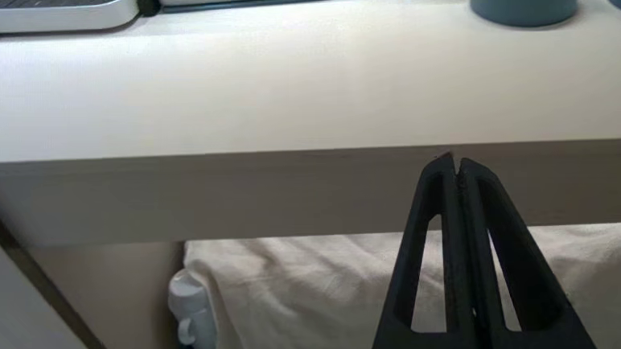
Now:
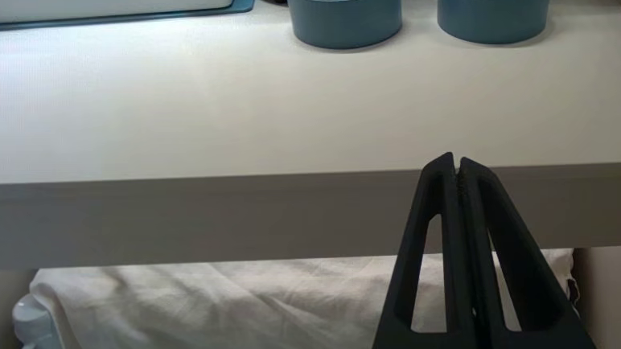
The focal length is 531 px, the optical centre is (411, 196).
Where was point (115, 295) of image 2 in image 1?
[264, 272]
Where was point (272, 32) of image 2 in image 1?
[444, 11]
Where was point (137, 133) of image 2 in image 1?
[372, 105]
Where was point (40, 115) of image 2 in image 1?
[267, 89]
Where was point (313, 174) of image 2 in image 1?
[564, 141]
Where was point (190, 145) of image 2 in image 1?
[430, 115]
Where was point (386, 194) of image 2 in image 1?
out of view
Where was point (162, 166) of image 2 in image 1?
[413, 134]
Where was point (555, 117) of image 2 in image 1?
out of view
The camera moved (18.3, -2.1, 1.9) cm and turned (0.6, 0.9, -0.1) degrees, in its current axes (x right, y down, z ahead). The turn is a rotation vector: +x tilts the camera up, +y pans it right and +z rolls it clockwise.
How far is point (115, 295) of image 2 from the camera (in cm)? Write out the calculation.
Match in image 1: (264, 272)
Lens distortion: small
With the camera's turn undone = (264, 272) rotated by (-0.6, -0.9, 0.1) degrees = (255, 278)
Shift in x = 255 - 115 = 140 px
Pixels from centre = 255 - 411 = -156 px
Depth = (focal length * move right - pixels from centre * move ahead) / shift = (531 * 18.3 - (-156) * 1.9) / 140 = (9717.3 - (-296.4)) / 140 = 10013.7 / 140 = 71.5 cm
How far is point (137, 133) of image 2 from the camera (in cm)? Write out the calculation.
Match in image 1: (372, 105)
Lens distortion: small
With the camera's turn undone = (372, 105) rotated by (-0.6, -0.9, 0.1) degrees = (364, 111)
Shift in x = 364 - 137 = 227 px
Pixels from centre = 364 - 411 = -47 px
Depth = (focal length * move right - pixels from centre * move ahead) / shift = (531 * 18.3 - (-47) * 1.9) / 227 = (9717.3 - (-89.3)) / 227 = 9806.6 / 227 = 43.2 cm
